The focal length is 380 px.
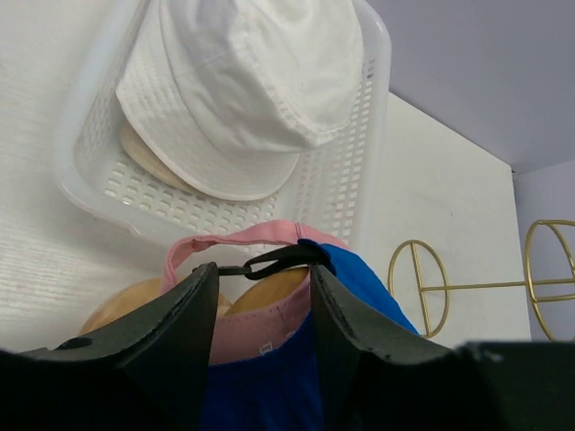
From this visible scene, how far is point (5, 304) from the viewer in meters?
0.267

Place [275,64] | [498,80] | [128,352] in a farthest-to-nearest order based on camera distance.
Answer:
1. [498,80]
2. [275,64]
3. [128,352]

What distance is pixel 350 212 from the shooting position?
0.380 meters

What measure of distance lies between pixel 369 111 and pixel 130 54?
0.804 feet

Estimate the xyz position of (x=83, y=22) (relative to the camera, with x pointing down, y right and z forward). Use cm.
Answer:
(-17.5, -18.5, 34.5)

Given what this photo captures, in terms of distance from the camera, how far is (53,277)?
288 millimetres

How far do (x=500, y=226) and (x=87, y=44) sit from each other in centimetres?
75.7

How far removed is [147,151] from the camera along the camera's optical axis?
1.078 feet

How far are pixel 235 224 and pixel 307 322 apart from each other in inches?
10.54

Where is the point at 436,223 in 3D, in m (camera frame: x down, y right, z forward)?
(0.013, 0.240, 0.625)

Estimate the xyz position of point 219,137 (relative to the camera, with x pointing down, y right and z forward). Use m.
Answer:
(-0.063, -0.055, 0.314)

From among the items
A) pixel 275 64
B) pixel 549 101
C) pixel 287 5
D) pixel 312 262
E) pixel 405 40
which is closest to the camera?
pixel 312 262

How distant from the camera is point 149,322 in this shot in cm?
8.6

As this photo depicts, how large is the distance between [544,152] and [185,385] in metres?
0.915

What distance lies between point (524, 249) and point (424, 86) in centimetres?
44.4

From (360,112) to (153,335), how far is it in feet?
1.268

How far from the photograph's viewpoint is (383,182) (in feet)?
1.847

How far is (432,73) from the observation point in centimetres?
58.6

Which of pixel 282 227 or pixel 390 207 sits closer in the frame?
pixel 282 227

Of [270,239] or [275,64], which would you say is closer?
[270,239]

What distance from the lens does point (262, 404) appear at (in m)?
0.126

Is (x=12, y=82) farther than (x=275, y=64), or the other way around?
(x=12, y=82)

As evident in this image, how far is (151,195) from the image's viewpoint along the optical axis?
34.6 cm
